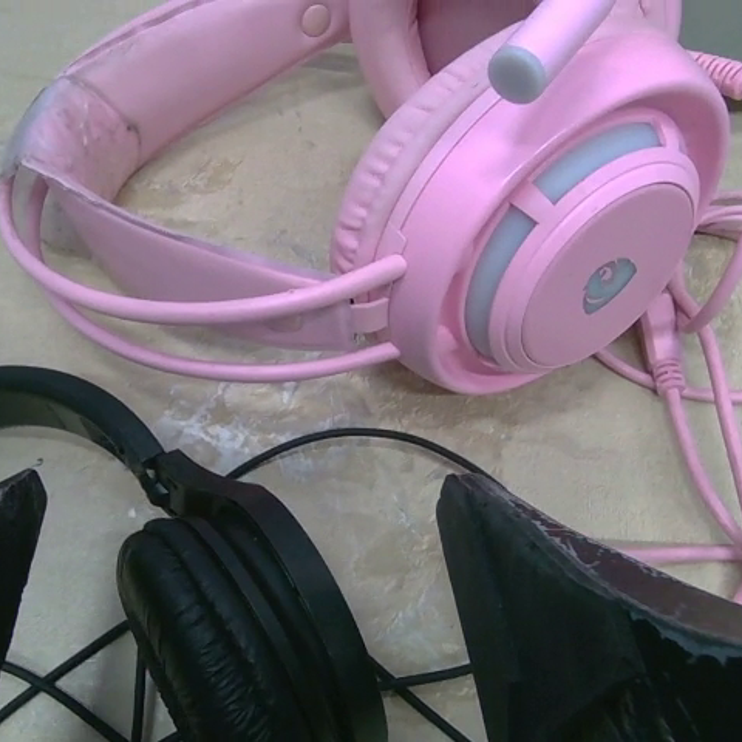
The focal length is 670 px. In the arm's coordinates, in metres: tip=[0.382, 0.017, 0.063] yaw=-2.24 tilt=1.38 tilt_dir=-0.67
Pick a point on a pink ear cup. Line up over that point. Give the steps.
Pink ear cup: at (552, 232)
Spot straight below the gripper: (255, 489)
Offset right in the image ≈ 0.066 m
Offset up in the image ≈ 0.047 m
Image right, in the arm's axes = (cos(yaw), sin(yaw)) = (cos(-2.24), sin(-2.24)) = (-0.620, -0.784)
Image up, in the arm's axes = (-sin(yaw), cos(yaw)) = (0.784, -0.620)
Move = offset right * image right + offset up * image up = 0.066 * (-0.620, -0.784) + 0.047 * (0.784, -0.620) = (-0.004, -0.081) m
Goal = tip + move = (0.382, 0.017) + (-0.004, -0.081) = (0.378, -0.064) m
Length of the move = sqrt((-0.004)^2 + (-0.081)^2) = 0.081 m
Lined up already (within 0.02 m)? 0.081 >= 0.02, so no
